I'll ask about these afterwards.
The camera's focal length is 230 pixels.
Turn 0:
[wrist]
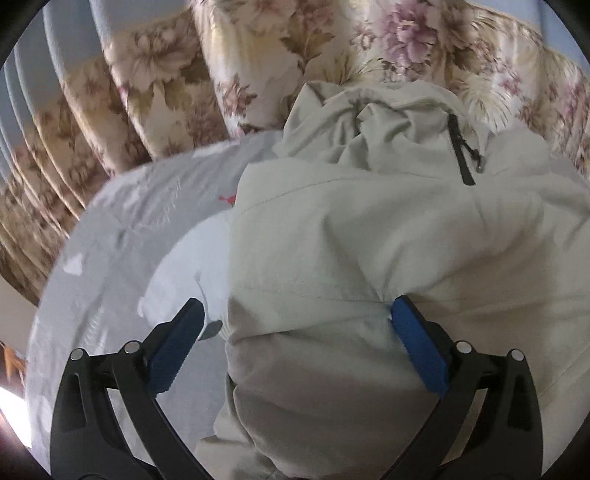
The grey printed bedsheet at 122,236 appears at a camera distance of 20.8 centimetres.
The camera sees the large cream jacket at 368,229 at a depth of 10.1 centimetres.
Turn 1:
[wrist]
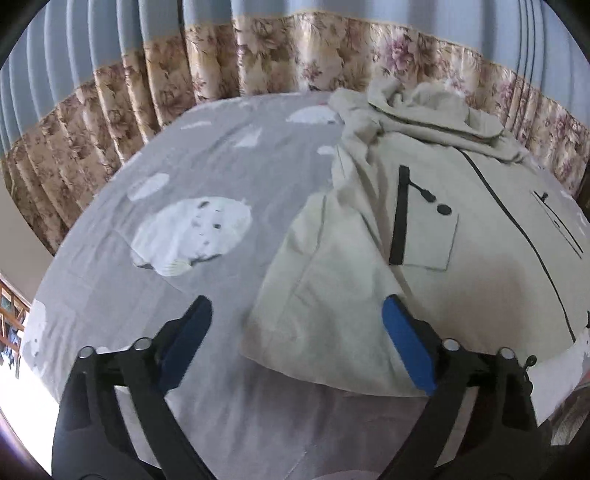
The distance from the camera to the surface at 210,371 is 10.5 centimetres.
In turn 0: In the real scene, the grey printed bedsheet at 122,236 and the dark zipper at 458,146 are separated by 34.8 centimetres, point to point.
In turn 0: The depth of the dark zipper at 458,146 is 13.8 centimetres.
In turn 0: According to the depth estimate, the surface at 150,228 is 20.5 centimetres from the camera.
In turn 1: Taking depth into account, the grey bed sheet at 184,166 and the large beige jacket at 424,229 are 28.5 centimetres apart.
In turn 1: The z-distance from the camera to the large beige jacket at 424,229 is 16.9 centimetres.
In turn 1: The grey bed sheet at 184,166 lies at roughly 26.5 centimetres from the camera.
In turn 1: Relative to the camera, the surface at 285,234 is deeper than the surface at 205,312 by 6.7 centimetres.
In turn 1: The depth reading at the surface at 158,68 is 44.3 centimetres.
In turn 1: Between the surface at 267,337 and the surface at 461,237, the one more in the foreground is the surface at 267,337.
